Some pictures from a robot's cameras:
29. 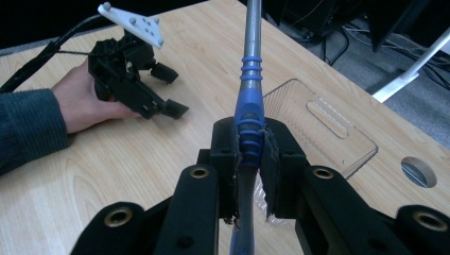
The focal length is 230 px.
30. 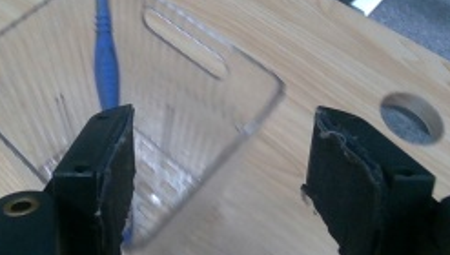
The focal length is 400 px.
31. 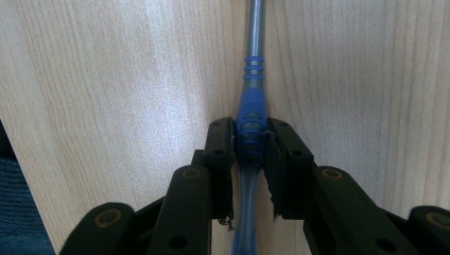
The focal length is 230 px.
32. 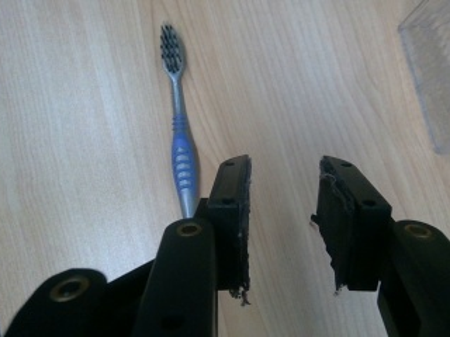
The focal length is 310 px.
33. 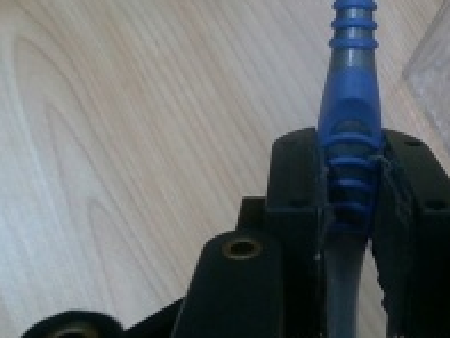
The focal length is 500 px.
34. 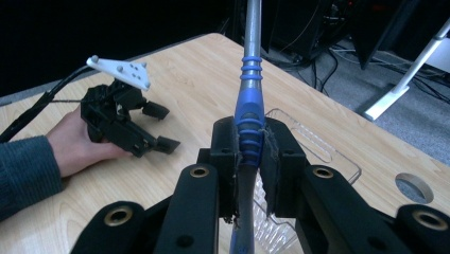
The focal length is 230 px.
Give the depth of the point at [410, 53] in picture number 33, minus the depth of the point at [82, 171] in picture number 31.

13.0 centimeters.

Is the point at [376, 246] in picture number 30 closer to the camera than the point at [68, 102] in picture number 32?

Yes.

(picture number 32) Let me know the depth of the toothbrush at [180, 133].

18.2 centimeters.

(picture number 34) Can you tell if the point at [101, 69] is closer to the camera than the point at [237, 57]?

Yes.

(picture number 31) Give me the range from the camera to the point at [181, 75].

10.2 centimeters.

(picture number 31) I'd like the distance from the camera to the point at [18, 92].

10.5 centimeters.

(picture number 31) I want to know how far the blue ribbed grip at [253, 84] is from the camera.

9.5 centimeters.

